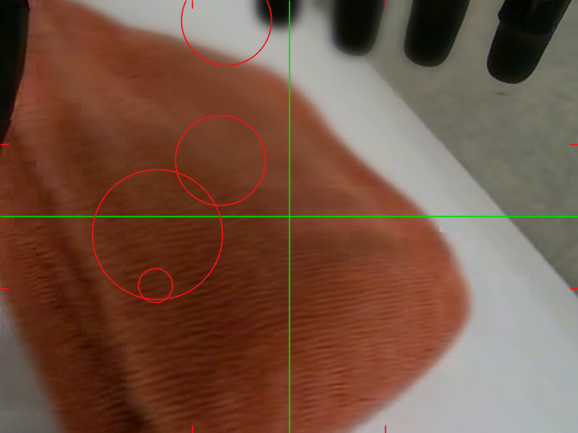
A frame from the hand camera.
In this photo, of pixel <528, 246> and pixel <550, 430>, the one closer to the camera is pixel <550, 430>.
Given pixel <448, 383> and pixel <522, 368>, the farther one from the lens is pixel <522, 368>.
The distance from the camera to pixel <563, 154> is 27.0 inches.
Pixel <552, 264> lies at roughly 26.9 inches from the camera.
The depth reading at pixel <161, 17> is 16.8 inches.
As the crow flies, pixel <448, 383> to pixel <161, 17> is 13.1 inches.
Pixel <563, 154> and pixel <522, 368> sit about 15.8 inches from each other.
